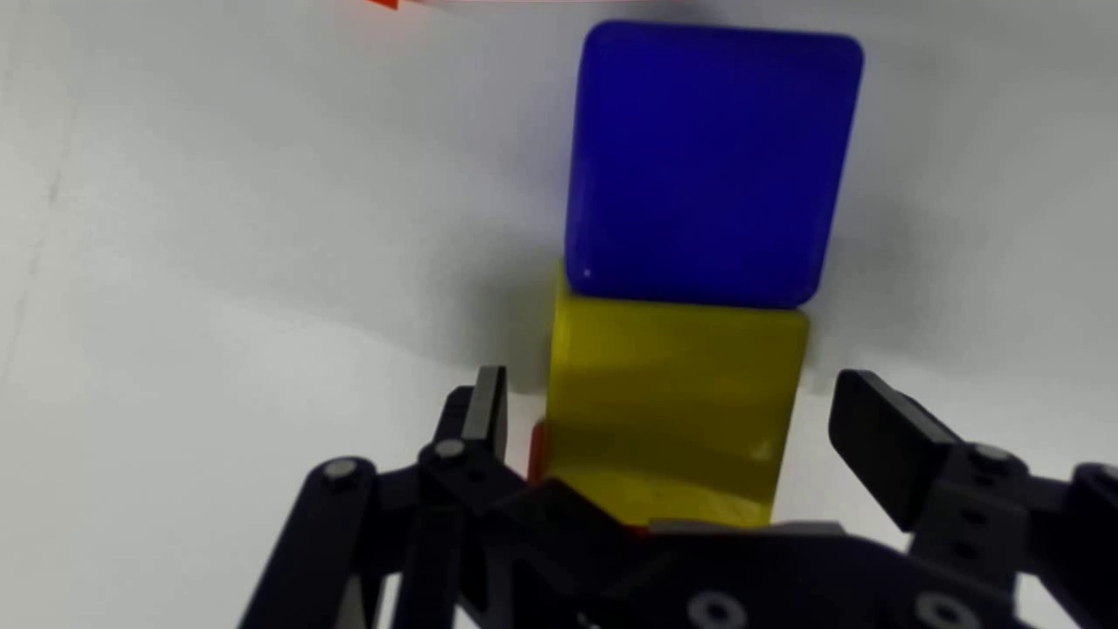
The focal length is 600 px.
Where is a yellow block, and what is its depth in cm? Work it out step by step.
Location: (673, 372)
Edge pixels: (548, 392), (786, 429)
Span in pixels = sqrt((786 - 548)**2 + (429 - 392)**2) = 241 px
Actual span ~ 4.9 cm
Distance = focal length * actual span / span in pixels = 600 * 4.9 / 241 = 12.2 cm
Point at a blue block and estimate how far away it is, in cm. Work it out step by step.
Location: (716, 112)
Edge pixels: (572, 156), (840, 174)
Span in pixels = sqrt((840 - 572)**2 + (174 - 156)**2) = 269 px
Actual span ~ 4.9 cm
Distance = focal length * actual span / span in pixels = 600 * 4.9 / 269 = 10.9 cm
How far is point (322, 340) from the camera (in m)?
0.171
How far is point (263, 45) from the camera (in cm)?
15.0
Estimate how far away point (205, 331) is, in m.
0.171
